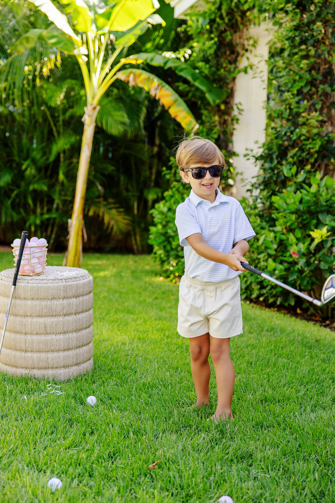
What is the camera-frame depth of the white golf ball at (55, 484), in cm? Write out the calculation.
Opposite edges: (50, 488), (59, 479)
Actual size across the line of sight ≈ 5.4 cm
Apparent size = √((59 - 50)² + (488 - 479)²) = 13 px
Focal length ≈ 420 px
Depth = focal length · actual size / apparent size = 420 · 5.4 / 13 = 174.5 cm
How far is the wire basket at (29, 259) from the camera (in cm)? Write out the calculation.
Opposite edges: (12, 250), (47, 250)
Actual size across the line of sight ≈ 24.6 cm
Apparent size = 47 - 12 = 35 px
Depth = focal length · actual size / apparent size = 420 · 24.6 / 35 = 295.2 cm
